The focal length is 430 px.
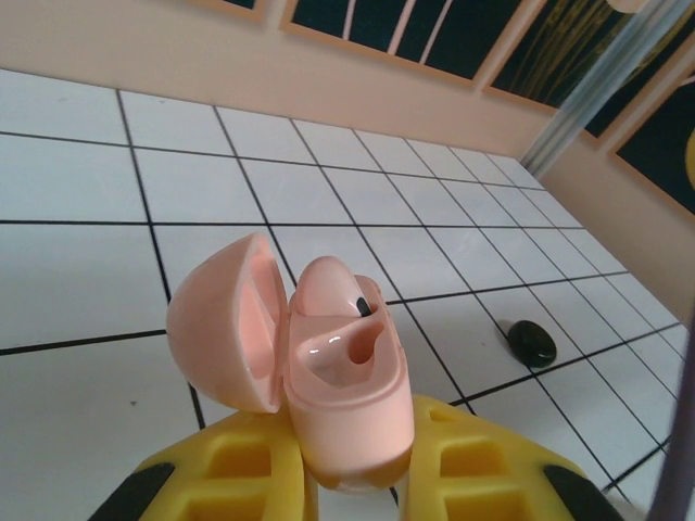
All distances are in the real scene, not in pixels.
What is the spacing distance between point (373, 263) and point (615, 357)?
12.10 inches

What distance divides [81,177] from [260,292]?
32.4 cm

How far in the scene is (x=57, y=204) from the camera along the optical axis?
0.305 meters

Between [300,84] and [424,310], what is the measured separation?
0.319 metres

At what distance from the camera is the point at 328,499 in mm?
243

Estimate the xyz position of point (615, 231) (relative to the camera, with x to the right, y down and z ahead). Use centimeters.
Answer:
(47.7, -5.5, 75.2)

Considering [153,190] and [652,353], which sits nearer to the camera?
[153,190]

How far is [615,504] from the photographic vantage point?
33.1cm

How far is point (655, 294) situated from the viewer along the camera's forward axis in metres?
0.705

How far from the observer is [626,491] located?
1.131ft

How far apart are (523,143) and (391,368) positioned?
0.861 m

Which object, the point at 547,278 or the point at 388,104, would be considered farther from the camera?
the point at 388,104

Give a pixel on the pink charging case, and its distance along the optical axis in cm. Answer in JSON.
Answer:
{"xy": [348, 391], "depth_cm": 6.4}

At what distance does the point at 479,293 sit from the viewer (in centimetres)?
45.5

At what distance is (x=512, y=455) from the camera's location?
0.065 meters

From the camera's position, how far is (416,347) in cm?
35.9

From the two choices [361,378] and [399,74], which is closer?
[361,378]

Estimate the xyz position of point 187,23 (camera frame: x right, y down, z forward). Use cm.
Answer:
(-15.6, -23.7, 42.0)
